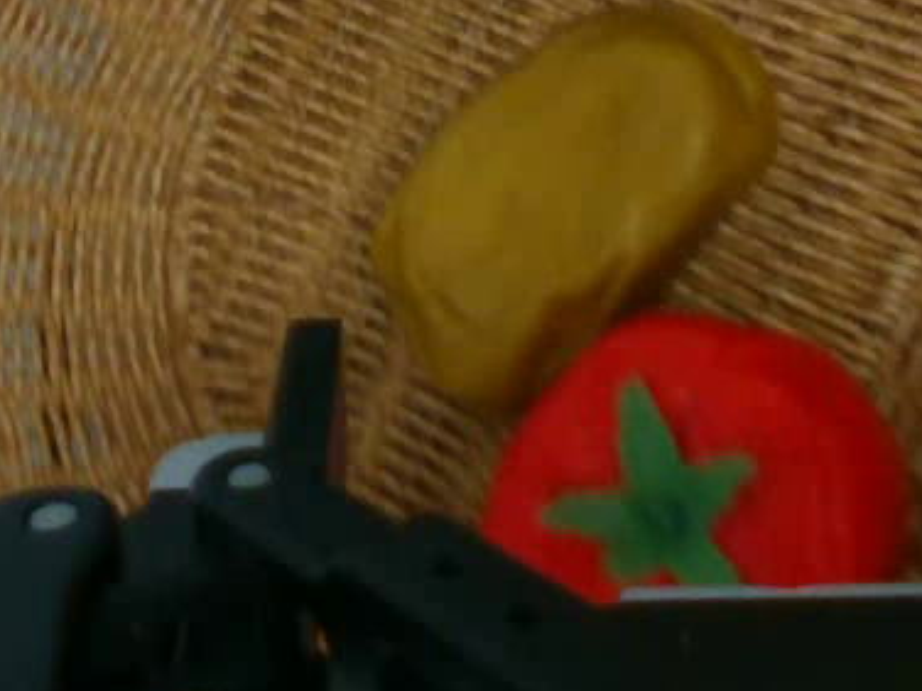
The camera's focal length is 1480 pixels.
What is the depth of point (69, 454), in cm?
33.9
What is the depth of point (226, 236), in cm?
34.6
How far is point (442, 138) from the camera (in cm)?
29.1
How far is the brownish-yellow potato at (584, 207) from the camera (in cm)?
28.9
